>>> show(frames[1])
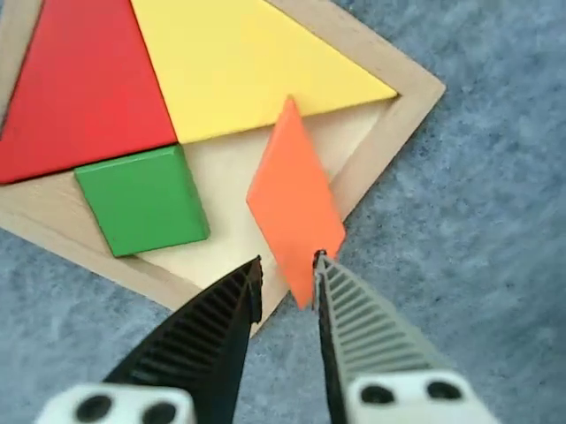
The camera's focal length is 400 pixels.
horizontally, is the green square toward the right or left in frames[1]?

left

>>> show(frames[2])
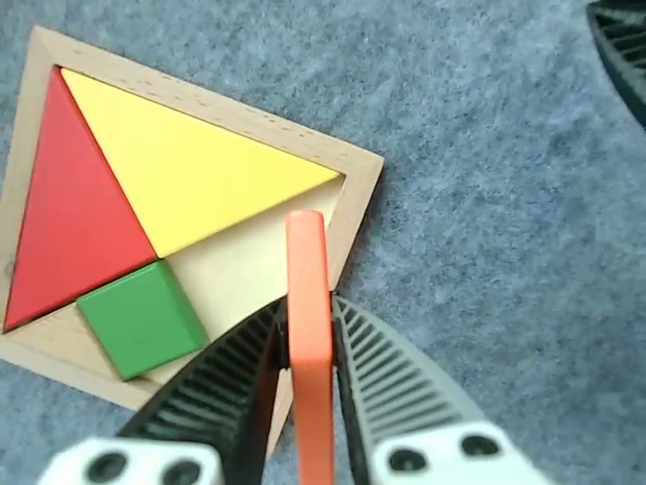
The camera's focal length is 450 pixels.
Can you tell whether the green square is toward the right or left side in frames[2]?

left

